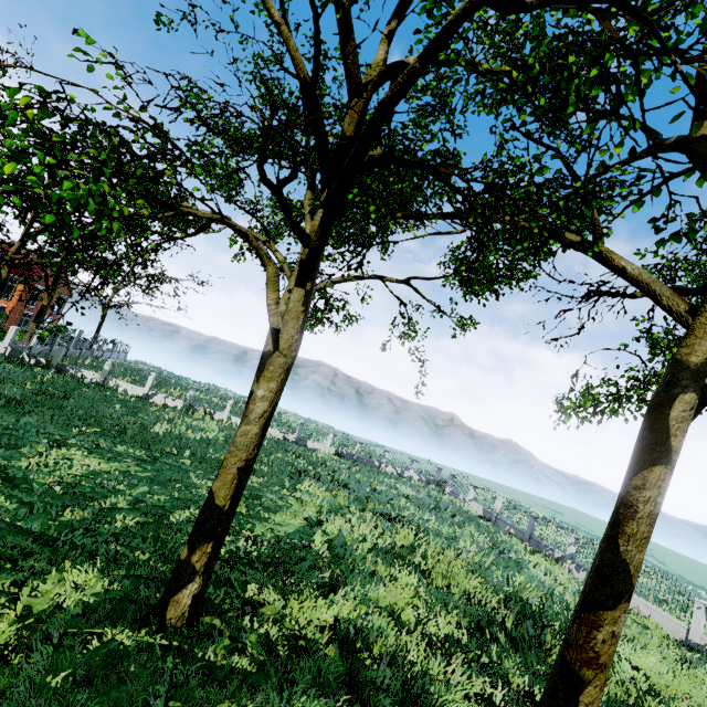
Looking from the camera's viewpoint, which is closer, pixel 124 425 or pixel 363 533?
pixel 363 533

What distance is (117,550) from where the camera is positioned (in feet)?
28.5

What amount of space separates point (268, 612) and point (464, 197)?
1059 centimetres

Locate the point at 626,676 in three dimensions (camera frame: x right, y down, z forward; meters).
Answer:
(8.69, 10.27, 11.23)

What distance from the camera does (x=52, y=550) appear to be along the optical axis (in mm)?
7891

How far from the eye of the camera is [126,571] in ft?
26.5

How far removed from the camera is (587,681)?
7.13 m

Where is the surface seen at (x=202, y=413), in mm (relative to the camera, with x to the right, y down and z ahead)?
(-12497, 4990, 29297)

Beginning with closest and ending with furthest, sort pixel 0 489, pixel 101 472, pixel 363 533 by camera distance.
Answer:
pixel 0 489 < pixel 101 472 < pixel 363 533

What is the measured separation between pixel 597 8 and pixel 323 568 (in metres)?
13.8

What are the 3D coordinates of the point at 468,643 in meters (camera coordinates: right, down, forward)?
(3.13, 7.87, 9.59)

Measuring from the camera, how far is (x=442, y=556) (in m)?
15.9

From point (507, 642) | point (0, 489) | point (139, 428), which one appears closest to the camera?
point (0, 489)

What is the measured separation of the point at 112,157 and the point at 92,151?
0.28 m

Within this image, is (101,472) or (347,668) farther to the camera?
(101,472)

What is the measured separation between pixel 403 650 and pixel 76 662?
673 cm

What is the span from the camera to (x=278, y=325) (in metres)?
8.88

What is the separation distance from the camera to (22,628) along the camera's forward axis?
5621mm

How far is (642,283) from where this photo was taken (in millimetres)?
9133

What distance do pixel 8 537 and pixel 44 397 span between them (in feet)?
46.8

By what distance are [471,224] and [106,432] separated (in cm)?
1832

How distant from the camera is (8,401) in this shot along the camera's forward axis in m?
16.7

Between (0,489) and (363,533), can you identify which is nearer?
(0,489)
